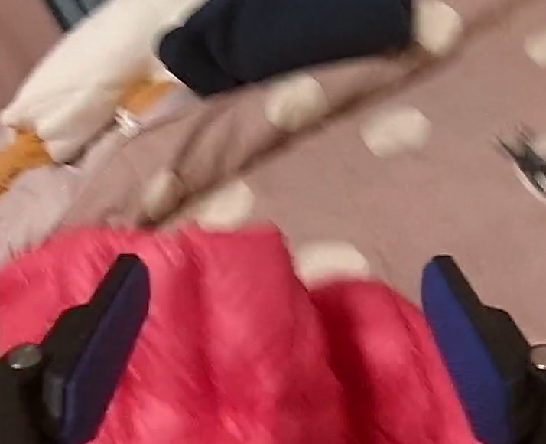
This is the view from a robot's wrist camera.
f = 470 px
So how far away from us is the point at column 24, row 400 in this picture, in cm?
7.0 cm
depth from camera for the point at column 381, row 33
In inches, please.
18.6 in
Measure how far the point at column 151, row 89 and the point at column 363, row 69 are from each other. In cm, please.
33.1 cm
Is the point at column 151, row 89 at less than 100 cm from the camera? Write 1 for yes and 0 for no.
1
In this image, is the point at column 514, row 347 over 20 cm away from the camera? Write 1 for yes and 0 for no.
0
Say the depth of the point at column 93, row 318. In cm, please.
9.1 cm
